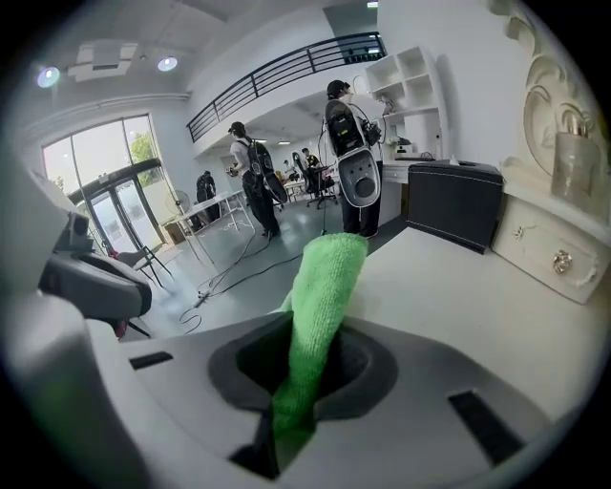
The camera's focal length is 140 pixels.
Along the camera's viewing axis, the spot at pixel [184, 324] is 101.0 cm out.
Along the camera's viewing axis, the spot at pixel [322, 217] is 240.4 cm out.
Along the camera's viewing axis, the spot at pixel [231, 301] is 119.4 cm out.
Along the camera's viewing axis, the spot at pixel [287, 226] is 238.9 cm out.
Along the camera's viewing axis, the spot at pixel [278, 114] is 287.6 cm out.
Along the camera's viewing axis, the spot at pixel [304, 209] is 302.1 cm out.
